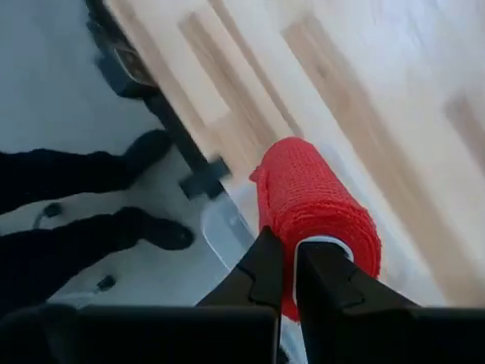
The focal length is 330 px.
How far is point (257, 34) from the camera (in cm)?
34.1
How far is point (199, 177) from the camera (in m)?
0.368
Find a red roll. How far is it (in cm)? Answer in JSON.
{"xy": [308, 207], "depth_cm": 9.3}
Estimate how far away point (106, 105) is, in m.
1.232
